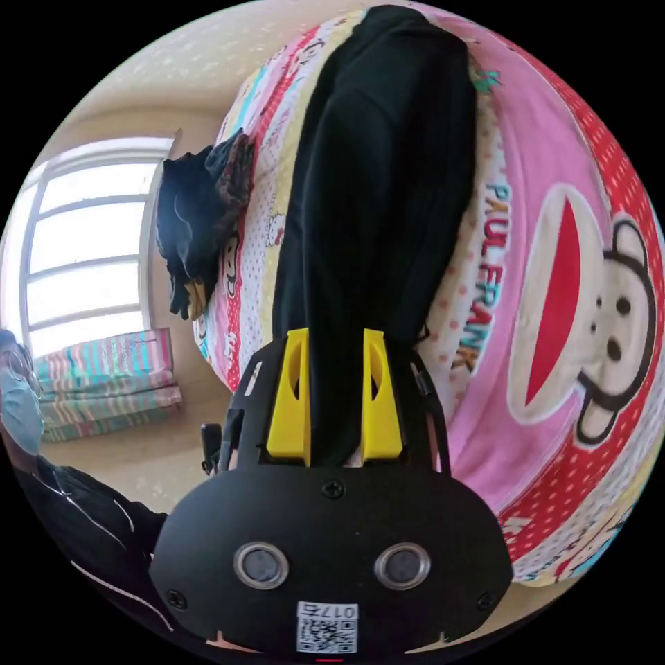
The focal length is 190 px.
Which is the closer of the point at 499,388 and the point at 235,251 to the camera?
the point at 499,388

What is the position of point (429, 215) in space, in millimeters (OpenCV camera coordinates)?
(80, -100, 128)

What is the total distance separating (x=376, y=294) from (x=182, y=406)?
6.262 feet

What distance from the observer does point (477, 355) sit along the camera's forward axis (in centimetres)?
12.9

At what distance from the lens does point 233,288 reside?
44.5cm

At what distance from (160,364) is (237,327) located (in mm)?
1244

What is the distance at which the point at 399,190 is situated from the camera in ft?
0.43

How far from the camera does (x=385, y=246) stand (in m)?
0.15

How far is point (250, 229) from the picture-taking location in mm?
346

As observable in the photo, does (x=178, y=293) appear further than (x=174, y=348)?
No

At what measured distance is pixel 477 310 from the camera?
0.413ft

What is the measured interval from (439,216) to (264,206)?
0.33 meters

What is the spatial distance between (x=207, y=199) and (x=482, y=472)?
25.10 inches

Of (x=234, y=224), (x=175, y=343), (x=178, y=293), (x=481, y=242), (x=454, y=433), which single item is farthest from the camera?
(x=175, y=343)

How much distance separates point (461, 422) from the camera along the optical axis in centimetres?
14.1

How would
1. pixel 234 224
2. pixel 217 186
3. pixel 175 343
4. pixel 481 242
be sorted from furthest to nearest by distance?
1. pixel 175 343
2. pixel 234 224
3. pixel 217 186
4. pixel 481 242

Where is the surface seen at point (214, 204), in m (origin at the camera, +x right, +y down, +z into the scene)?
(-0.259, -0.294, 0.320)

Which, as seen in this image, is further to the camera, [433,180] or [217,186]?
[217,186]

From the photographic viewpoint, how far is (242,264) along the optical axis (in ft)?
1.26

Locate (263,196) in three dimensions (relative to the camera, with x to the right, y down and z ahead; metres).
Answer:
(-0.135, -0.281, 0.309)

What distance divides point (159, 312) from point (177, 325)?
17.7 centimetres

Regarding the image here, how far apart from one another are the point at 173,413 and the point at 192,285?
1.47 meters

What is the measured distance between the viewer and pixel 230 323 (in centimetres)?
48.5
